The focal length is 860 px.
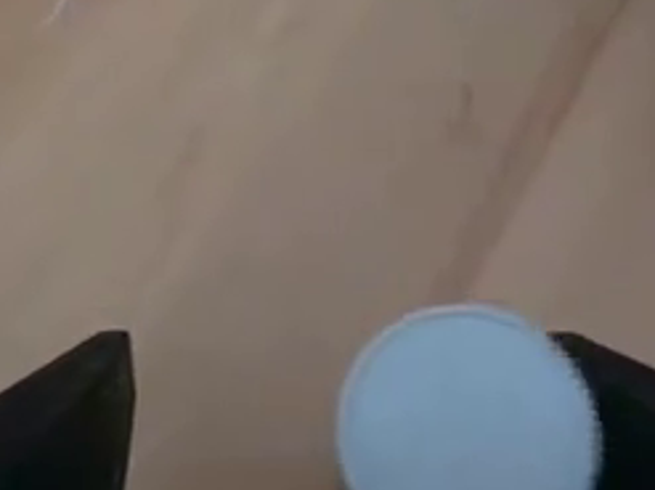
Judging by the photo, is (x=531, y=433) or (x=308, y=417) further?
(x=308, y=417)

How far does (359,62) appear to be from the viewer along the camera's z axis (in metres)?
0.182

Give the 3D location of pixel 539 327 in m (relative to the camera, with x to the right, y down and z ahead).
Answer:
(0.039, 0.015, 0.163)

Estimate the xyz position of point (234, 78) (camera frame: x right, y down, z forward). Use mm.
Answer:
(-20, -36, 181)

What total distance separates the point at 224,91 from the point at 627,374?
0.112m

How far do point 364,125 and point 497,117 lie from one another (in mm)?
27

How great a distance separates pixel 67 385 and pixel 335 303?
0.279 feet

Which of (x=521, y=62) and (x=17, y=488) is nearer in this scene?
(x=17, y=488)

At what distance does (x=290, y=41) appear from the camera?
184 millimetres

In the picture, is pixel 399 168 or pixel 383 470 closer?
pixel 383 470

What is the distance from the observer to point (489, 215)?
0.561 feet

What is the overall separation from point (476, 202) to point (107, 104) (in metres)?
0.079

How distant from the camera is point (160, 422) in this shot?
15.7cm

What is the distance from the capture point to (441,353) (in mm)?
100

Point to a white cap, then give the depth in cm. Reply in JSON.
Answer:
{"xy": [465, 438], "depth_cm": 9.7}

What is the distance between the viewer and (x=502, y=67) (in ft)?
0.598

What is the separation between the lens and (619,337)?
0.534 feet

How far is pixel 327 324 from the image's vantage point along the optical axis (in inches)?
6.42
